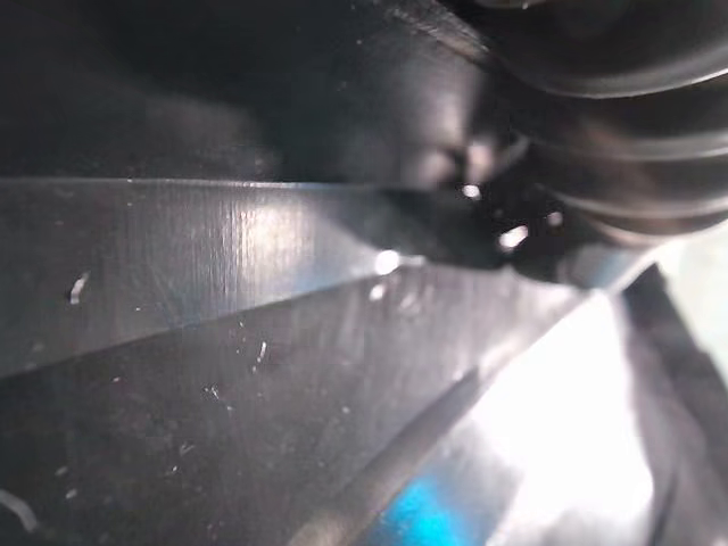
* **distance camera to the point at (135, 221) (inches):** 3.2
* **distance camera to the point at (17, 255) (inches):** 2.8
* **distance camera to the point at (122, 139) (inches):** 2.9
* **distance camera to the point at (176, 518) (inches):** 3.2
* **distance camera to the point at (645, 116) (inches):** 2.5
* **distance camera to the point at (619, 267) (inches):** 5.0
